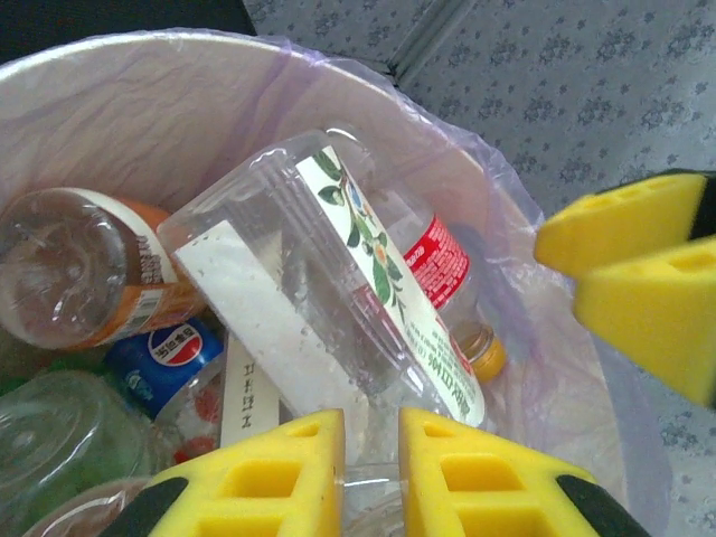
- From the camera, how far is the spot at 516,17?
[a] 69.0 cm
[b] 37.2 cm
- [a]
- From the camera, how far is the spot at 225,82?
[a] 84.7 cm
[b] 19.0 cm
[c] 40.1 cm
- [b]
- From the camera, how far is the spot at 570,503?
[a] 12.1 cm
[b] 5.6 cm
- [b]
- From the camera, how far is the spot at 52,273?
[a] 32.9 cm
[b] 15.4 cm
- [b]
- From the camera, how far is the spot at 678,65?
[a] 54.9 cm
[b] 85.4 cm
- [a]
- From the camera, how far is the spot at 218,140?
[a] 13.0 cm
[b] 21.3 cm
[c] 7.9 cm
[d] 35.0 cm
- [b]
